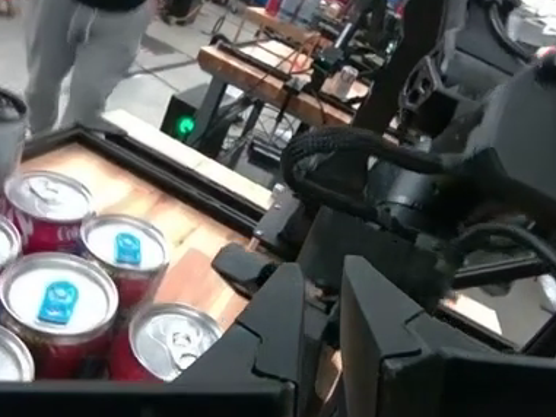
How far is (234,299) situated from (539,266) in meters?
0.385

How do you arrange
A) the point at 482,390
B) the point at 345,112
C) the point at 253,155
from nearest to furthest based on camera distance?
the point at 482,390
the point at 345,112
the point at 253,155

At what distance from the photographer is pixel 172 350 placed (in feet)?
0.753

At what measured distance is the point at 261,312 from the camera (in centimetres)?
7.8

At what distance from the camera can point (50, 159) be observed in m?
0.635

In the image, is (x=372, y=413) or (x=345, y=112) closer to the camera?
(x=372, y=413)

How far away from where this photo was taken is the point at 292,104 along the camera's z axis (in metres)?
1.683

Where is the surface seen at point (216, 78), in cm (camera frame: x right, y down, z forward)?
(-22.6, -47.9, 172.1)

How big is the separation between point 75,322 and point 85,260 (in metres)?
0.042

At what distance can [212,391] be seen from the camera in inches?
1.36

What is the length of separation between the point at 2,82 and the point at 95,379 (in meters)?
3.100

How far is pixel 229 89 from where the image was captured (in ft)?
6.747

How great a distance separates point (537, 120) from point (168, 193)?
57.1 centimetres

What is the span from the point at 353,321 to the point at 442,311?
0.688 meters

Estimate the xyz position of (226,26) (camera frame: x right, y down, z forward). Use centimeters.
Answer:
(-63.8, -225.2, 580.0)

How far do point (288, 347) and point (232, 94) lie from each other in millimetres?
2109

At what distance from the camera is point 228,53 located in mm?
1796

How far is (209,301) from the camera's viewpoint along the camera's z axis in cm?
53.8

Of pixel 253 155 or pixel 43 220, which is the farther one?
pixel 253 155

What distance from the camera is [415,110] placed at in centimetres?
28.6

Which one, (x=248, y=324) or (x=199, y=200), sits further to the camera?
(x=199, y=200)

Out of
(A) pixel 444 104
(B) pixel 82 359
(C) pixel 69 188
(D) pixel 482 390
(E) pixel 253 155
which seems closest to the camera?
(D) pixel 482 390

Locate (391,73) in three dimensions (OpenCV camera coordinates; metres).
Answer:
(0.126, -0.150, 0.528)
